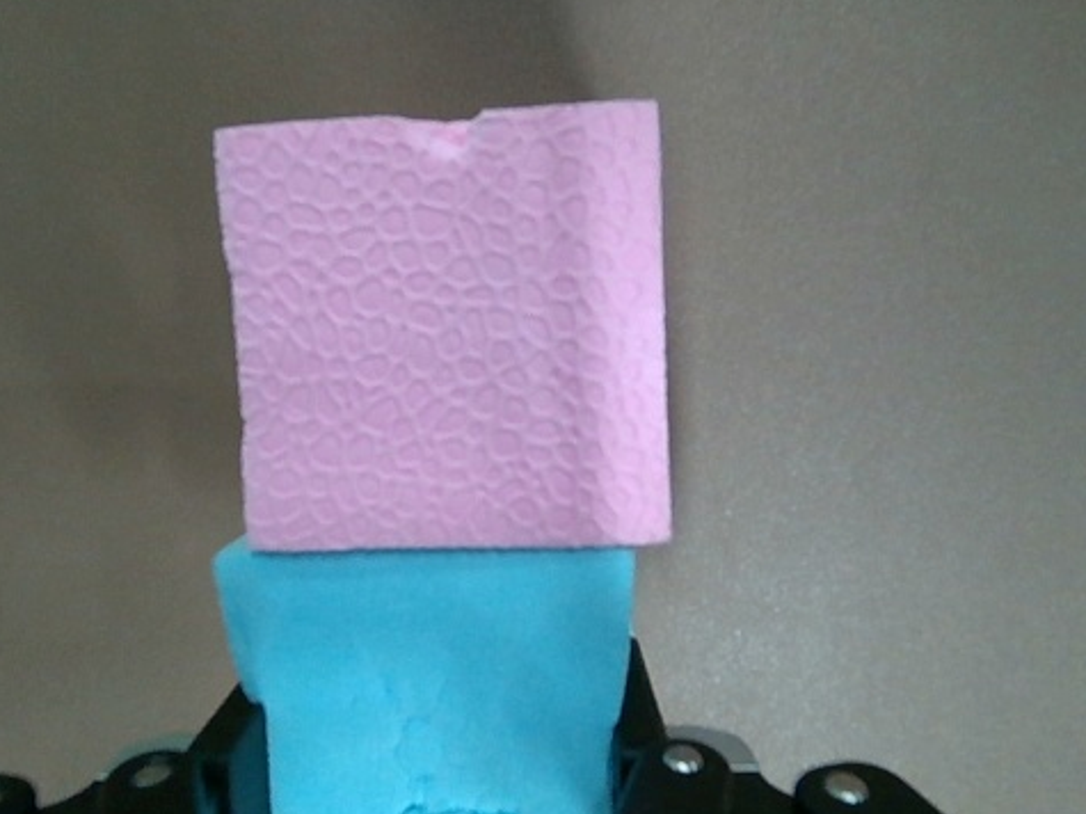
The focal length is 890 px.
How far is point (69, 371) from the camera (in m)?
0.18
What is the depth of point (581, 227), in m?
0.12
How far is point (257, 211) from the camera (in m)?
0.12
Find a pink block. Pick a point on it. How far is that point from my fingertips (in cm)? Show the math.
Where the fingertips would meet: pixel (450, 676), depth ≈ 16.4 cm
Pink block: pixel (449, 314), depth ≈ 11.7 cm
Ahead = object depth - fingertip depth = 11.7 - 16.4 = -4.7 cm
Right of the fingertips ≈ 0.3 cm
Down from the fingertips ≈ -6.5 cm
Distance = √(ahead² + right² + down²) = √((-4.7)² + 0.3² + (-6.5)²) = 8.0 cm
